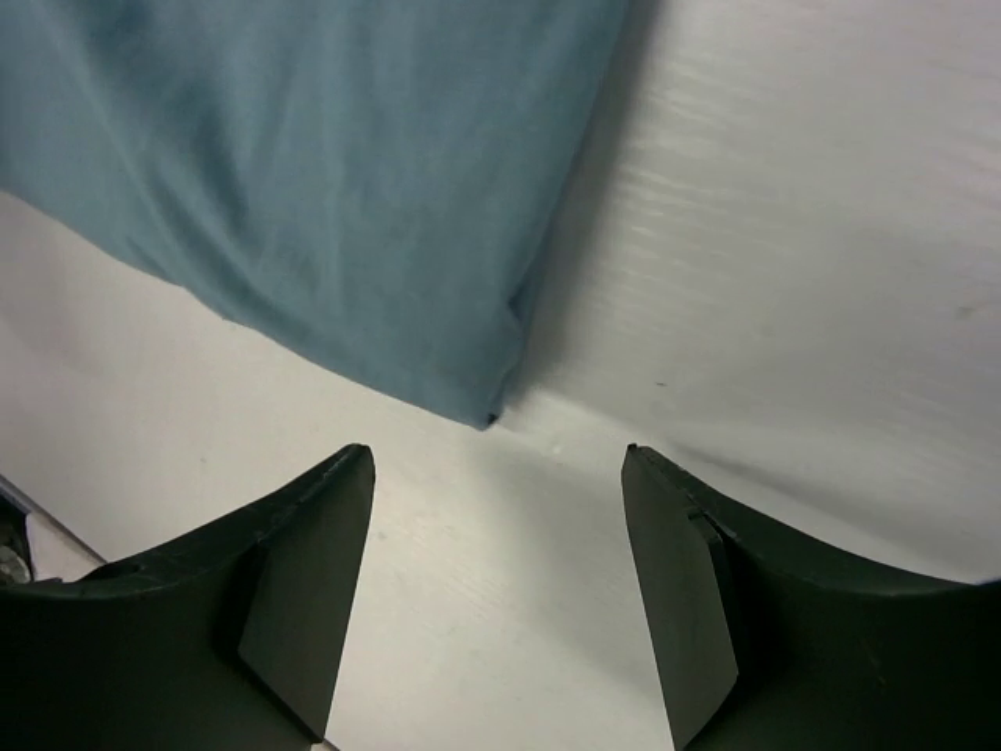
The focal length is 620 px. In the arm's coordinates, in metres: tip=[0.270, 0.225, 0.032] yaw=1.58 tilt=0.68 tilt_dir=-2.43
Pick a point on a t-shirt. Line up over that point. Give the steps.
T-shirt: at (313, 188)
Going straight down, the gripper lands at: (546, 413)
Error right in the image ~ -0.075 m
Error up in the image ~ 0.061 m
Image right, in the arm's axes = (cos(yaw), sin(yaw)) = (cos(1.58), sin(1.58)) = (-0.009, 1.000)
Image up, in the arm's axes = (-sin(yaw), cos(yaw)) = (-1.000, -0.009)
Move = error right * image right + error up * image up = -0.075 * (-0.009, 1.000) + 0.061 * (-1.000, -0.009) = (-0.060, -0.076) m
Target = tip + move = (0.270, 0.225) + (-0.060, -0.076) = (0.210, 0.149) m
Distance to move = sqrt((-0.060)**2 + (-0.076)**2) = 0.097 m
Lined up already (within 0.02 m)? 0.097 >= 0.02, so no
